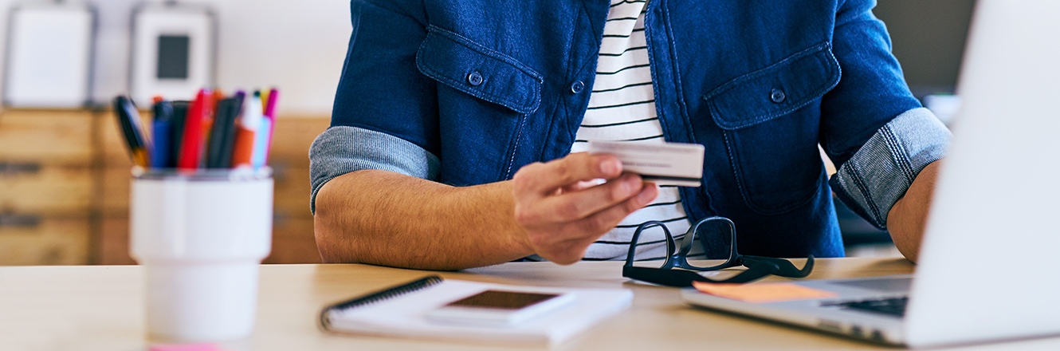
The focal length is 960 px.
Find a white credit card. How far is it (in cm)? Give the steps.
Pixel: (657, 160)
Edge pixels: (590, 147), (702, 170)
Apparent span = √((702 - 590)² + (170 - 147)²) = 114 px
Actual span ≈ 8.1 cm
Distance = focal length · actual span / apparent span = 960 · 8.1 / 114 = 68.2 cm
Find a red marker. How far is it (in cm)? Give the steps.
Pixel: (194, 132)
Edge pixels: (186, 169), (204, 89)
Apparent span = √((204 - 186)² + (169 - 89)²) = 82 px
Actual span ≈ 4.8 cm
Distance = focal length · actual span / apparent span = 960 · 4.8 / 82 = 56.2 cm
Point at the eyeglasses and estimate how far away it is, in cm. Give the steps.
Pixel: (690, 270)
Edge pixels: (626, 254), (811, 265)
Apparent span = √((811 - 626)² + (265 - 254)²) = 185 px
Actual span ≈ 17.2 cm
Distance = focal length · actual span / apparent span = 960 · 17.2 / 185 = 89.3 cm
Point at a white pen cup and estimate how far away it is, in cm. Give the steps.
Pixel: (202, 248)
Edge pixels: (198, 341), (204, 170)
Apparent span = √((204 - 198)² + (341 - 170)²) = 171 px
Actual span ≈ 10.5 cm
Distance = focal length · actual span / apparent span = 960 · 10.5 / 171 = 58.9 cm
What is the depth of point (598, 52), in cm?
122.5
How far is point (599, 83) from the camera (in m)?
1.238
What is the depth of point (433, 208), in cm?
95.5
